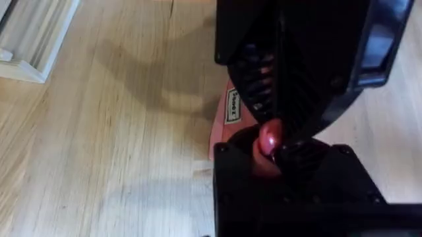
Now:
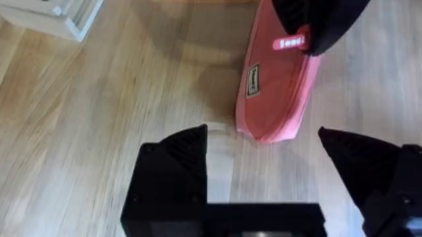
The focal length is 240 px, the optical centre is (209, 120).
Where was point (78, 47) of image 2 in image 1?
[41, 89]
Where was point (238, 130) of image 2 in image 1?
hidden
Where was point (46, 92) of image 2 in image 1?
[8, 145]
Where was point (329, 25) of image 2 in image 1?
moved
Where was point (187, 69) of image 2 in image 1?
[168, 102]
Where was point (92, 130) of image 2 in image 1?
[66, 185]
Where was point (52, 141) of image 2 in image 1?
[19, 203]
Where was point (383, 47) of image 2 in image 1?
hidden
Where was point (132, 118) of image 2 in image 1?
[111, 165]
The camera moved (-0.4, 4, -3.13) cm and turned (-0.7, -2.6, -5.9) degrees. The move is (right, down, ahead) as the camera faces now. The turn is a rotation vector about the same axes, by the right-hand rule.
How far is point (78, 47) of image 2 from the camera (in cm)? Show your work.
In image 1: (41, 89)
Lens distortion: small
Without the rotation = (41, 89) rotated by (0.7, 2.6, 5.9) degrees = (60, 71)
Disparity in y = 71 - 47 = 24 px
Pixels from centre = 71 - 120 = -49 px
Depth = (focal length × move down - pixels from centre × move ahead) / disparity = (240 × 4 - (-49) × (-3.13)) / 24 = (960 - 153.37) / 24 = 806.63 / 24 = 33.6 cm
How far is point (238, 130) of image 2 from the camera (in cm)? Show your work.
In image 1: hidden, so can't triangulate
Depth ≈ 30.2 cm
